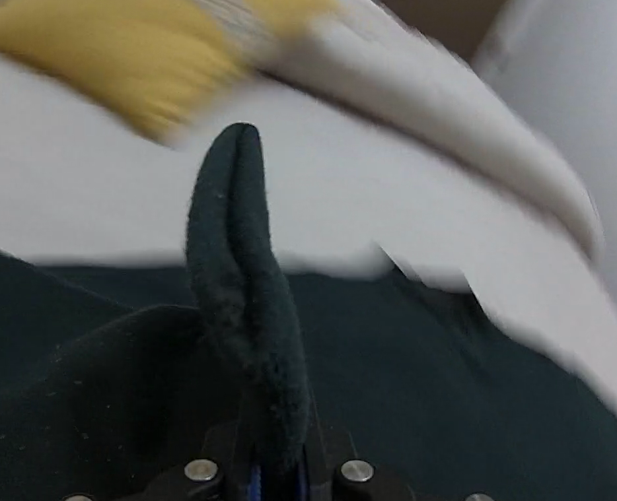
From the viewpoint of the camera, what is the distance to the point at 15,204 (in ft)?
0.711

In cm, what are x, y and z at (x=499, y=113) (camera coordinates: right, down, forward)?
(39.9, -29.0, 74.1)

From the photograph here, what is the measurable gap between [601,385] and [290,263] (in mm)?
430

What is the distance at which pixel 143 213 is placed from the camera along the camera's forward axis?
0.267m

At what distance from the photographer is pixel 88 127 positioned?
1.044 ft

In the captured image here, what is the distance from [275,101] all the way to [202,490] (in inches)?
21.95

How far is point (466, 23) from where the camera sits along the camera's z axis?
2.288 m

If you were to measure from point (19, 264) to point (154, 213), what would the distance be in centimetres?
11.3

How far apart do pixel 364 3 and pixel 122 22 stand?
0.678 meters

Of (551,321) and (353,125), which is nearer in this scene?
(551,321)

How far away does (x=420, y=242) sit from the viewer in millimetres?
418

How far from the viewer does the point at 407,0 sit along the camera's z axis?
2233mm

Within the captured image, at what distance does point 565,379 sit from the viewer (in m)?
0.329

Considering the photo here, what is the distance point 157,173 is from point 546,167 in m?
0.783

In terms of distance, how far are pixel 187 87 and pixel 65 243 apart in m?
0.247

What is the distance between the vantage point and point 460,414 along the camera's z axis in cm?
24.1

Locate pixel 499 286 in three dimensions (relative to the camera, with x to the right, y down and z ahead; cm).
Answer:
(22.6, 3.8, 43.7)

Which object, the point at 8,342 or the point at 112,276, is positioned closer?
the point at 8,342

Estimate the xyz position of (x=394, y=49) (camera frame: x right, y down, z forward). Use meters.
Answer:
(0.165, -0.379, 0.679)

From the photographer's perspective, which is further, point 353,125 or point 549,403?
point 353,125

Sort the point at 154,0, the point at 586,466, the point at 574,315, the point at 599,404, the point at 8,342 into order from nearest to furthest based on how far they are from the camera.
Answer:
the point at 8,342 → the point at 586,466 → the point at 599,404 → the point at 154,0 → the point at 574,315

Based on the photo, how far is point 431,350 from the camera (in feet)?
0.904

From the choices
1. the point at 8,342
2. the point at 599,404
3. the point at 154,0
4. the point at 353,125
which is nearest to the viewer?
the point at 8,342
